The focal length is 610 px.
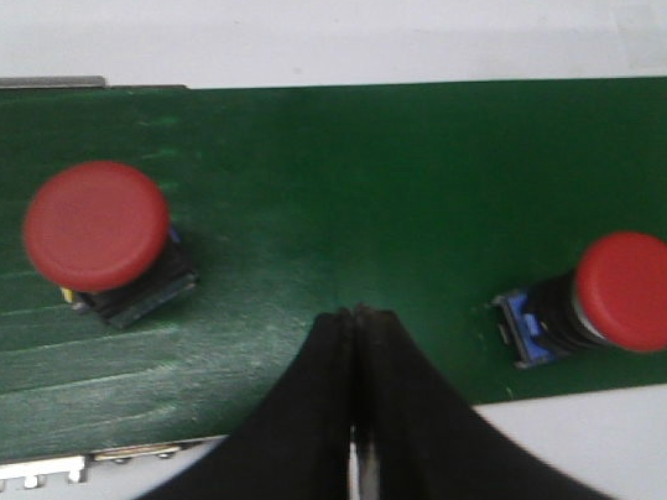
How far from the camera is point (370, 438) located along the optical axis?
95mm

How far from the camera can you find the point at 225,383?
0.776 ft

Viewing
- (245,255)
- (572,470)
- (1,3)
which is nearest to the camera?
(245,255)

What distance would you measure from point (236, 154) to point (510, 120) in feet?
0.419

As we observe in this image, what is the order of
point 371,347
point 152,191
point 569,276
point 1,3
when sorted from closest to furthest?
1. point 371,347
2. point 152,191
3. point 569,276
4. point 1,3

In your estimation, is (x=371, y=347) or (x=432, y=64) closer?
(x=371, y=347)

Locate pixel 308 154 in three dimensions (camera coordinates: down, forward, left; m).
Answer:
(-0.042, 0.265, 0.011)

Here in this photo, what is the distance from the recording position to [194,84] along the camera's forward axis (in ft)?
1.112

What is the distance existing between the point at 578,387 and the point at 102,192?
197 millimetres

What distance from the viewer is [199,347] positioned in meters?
0.239

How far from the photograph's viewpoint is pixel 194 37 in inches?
13.65

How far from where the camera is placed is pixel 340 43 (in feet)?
1.171

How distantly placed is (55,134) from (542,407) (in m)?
0.266

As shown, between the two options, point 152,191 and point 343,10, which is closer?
point 152,191

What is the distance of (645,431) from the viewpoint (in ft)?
1.051

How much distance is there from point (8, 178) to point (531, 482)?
0.795 ft

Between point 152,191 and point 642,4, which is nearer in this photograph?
point 152,191

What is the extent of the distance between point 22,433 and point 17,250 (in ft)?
0.223

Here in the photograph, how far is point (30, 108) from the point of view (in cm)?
25.5

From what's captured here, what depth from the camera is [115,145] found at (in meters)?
0.256

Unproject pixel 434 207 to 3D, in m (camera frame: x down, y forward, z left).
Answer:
(-0.019, 0.265, -0.045)

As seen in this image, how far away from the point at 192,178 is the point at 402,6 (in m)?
0.195

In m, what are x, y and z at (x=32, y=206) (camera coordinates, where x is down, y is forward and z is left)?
(-0.013, 0.177, 0.086)
